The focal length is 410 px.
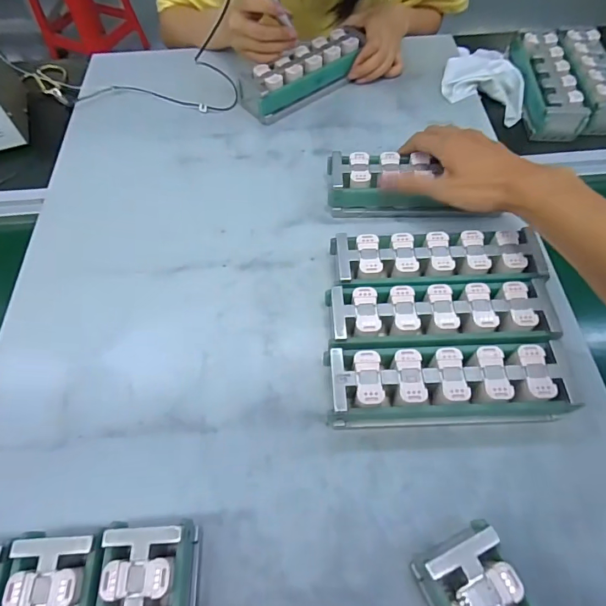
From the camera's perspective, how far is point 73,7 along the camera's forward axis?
1934mm

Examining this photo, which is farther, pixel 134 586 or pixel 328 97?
pixel 328 97

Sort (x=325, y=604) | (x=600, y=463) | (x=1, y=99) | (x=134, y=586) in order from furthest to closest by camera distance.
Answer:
(x=1, y=99), (x=600, y=463), (x=325, y=604), (x=134, y=586)

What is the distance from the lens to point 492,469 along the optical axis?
1.100 feet

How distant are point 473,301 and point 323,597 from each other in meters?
0.258

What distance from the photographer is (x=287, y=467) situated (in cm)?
33.5

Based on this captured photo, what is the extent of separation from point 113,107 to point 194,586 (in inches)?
22.80

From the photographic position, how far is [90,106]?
1.878ft

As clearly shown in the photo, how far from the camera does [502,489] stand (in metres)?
0.327

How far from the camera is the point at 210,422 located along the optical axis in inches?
13.98

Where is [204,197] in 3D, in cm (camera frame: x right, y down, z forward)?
(-11.6, -12.5, 48.8)

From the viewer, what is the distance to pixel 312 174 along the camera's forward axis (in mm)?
501

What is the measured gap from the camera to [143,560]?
26.9 cm

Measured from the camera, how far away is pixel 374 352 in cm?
33.2

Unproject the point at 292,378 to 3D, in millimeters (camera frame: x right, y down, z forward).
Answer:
(-10, 68, 371)

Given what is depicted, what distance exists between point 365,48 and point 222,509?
0.589 metres

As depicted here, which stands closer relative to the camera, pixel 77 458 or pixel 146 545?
pixel 146 545

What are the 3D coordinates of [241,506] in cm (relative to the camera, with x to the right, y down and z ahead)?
(-4.8, 15.9, 32.4)

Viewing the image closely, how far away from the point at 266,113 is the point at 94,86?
26.9cm

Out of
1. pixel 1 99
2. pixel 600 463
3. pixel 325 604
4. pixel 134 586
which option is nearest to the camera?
pixel 134 586

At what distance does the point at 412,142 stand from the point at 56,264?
39.6cm

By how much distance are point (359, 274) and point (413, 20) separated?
24.87 inches

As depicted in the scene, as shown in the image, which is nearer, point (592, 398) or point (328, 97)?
point (592, 398)
